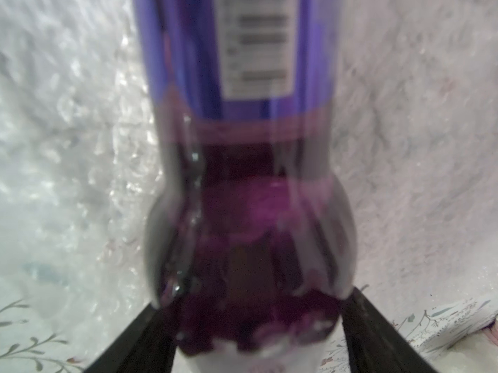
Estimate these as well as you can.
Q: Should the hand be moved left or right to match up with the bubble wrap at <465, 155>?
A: Right
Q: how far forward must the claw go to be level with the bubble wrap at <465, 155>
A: About 45 mm
